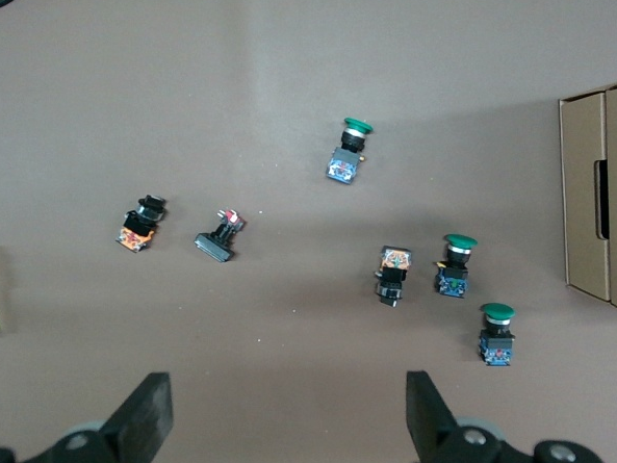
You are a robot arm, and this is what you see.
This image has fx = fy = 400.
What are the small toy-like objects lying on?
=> A plain grayish surface
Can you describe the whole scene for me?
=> Six small dark, toy-like objects with colorful patterned or gray parts are scattered over a plain grayish surface, and three of them have green round tops. Part of a cardboard box shows at the right edge. Two dark gripper fingers reach in from the bottom of the picture.
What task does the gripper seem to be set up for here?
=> It may be about to pick up the small scattered objects, perhaps to put them in the box, though nothing is being held yet.
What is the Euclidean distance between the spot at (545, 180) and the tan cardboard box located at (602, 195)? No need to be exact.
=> about 82 mm
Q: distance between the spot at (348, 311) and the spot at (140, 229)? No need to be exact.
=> about 301 mm
